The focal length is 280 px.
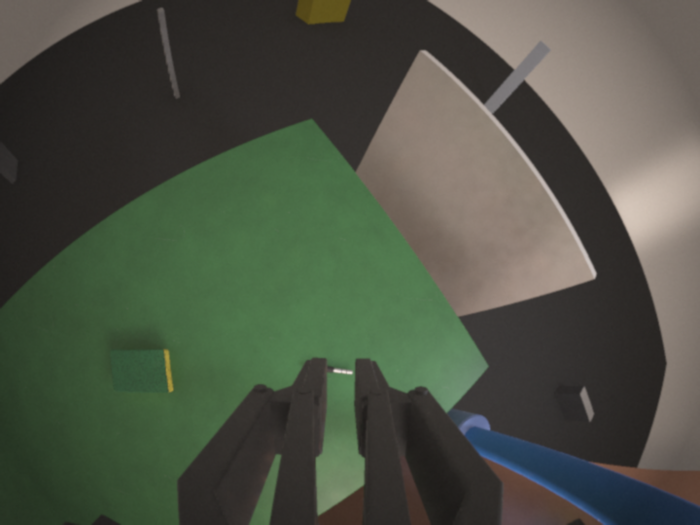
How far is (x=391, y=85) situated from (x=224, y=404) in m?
2.298

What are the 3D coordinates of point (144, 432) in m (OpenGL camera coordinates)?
(-0.312, -0.258, -0.285)

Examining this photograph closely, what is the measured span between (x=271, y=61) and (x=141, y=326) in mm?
2100

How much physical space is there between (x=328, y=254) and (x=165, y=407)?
0.358 m

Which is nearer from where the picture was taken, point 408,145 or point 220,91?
point 408,145

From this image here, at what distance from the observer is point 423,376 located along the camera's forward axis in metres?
0.430

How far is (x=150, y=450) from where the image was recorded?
0.278m

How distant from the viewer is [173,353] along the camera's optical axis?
0.339 meters

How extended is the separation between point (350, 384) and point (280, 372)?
0.352ft

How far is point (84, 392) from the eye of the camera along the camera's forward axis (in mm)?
267

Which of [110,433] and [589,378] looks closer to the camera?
[110,433]

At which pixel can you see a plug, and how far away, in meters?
(340,370), 0.392 meters

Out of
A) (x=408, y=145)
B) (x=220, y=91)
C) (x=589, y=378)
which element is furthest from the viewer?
(x=589, y=378)

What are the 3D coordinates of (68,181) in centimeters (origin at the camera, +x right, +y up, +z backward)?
(-170.7, 49.2, -101.5)

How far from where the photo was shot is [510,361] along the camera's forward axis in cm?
143.3

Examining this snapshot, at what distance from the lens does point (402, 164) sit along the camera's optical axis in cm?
77.6

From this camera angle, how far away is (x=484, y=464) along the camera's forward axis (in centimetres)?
4.5

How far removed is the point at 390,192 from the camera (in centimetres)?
89.3
